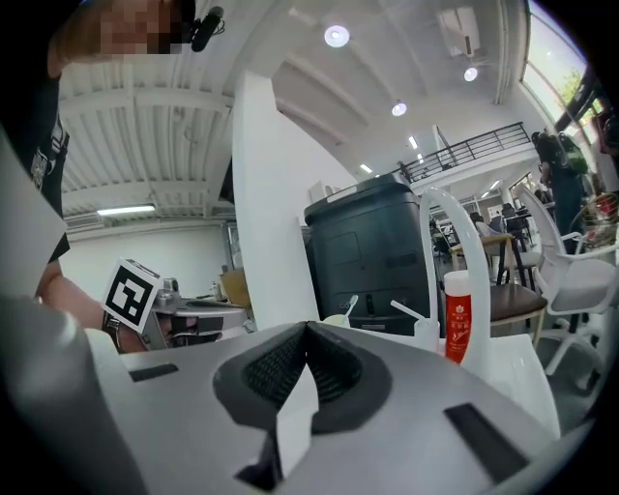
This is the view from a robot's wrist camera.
What's the length of the vector from the surface at 292,279 to the surface at 423,222?

511 mm

The surface at 423,222 — depth?

207 mm

Farther one, the surface at 315,236 or the surface at 294,116?

the surface at 294,116

For the log: distance between the surface at 325,288 and the surface at 293,259?

211 mm

